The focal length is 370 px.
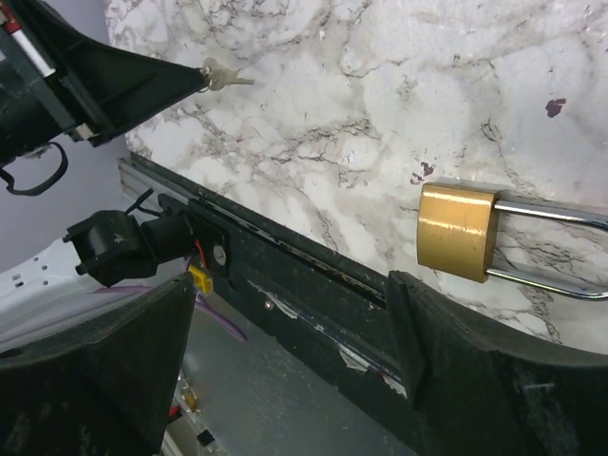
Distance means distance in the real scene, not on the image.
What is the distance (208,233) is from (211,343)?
0.220 meters

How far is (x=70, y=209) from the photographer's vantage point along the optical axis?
0.694 metres

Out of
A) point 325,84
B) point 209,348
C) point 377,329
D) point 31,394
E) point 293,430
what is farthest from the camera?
point 209,348

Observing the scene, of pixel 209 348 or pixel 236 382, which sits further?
pixel 209 348

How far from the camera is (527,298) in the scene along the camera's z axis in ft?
0.726

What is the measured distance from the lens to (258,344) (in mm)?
489

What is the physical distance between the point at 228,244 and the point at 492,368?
434mm

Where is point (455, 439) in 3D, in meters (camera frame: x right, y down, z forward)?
(0.034, 0.047, 0.084)

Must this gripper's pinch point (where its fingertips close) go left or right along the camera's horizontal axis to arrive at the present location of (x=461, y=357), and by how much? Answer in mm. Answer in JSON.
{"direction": "right", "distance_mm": 39}

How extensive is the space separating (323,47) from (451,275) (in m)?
0.193

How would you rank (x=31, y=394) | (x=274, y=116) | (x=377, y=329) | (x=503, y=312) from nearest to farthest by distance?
1. (x=31, y=394)
2. (x=503, y=312)
3. (x=377, y=329)
4. (x=274, y=116)

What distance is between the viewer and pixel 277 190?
37.3cm

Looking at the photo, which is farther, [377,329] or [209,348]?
[209,348]

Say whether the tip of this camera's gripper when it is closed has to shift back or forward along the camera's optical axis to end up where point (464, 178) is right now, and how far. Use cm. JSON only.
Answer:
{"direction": "forward", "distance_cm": 8.1}

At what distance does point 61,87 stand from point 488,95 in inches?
10.88

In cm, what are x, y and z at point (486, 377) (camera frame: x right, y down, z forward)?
(3.3, 2.7, 6.8)

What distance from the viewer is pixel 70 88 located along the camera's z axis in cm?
25.1

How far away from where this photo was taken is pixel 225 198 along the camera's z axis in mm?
460

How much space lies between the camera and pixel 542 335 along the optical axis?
220 millimetres

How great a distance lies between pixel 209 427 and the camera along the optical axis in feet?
2.461

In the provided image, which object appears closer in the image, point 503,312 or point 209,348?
point 503,312

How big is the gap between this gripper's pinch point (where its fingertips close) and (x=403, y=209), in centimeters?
14.6

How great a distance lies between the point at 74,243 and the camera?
0.432 m

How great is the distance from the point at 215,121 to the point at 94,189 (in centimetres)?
42.4

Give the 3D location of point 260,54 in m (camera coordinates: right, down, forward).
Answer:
(-0.042, -0.160, 0.336)

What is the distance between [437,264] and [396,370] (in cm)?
12.4

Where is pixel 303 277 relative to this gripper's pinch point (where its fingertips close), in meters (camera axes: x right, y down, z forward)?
(0.002, 0.029, 0.234)
